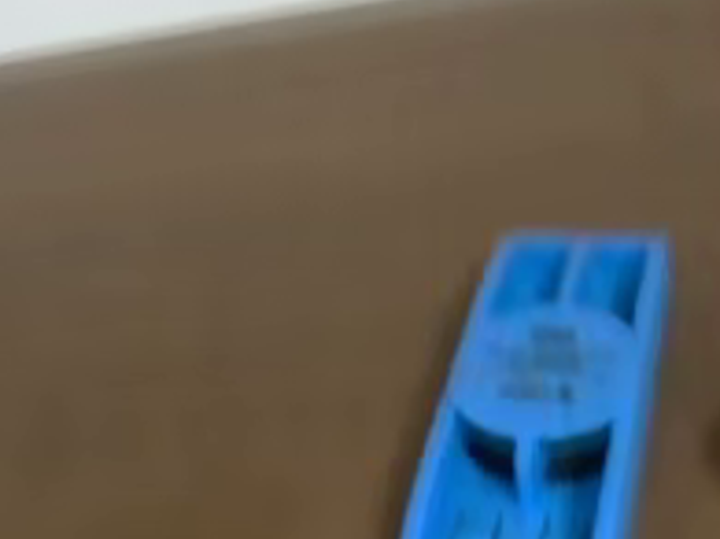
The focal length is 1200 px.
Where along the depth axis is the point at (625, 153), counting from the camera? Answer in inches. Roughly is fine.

18

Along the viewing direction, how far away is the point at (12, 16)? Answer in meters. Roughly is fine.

0.62

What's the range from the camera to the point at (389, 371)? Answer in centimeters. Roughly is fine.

38

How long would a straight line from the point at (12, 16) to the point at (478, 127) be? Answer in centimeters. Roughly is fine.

27

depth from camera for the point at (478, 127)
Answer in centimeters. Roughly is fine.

49

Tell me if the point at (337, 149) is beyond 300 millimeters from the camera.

Yes.

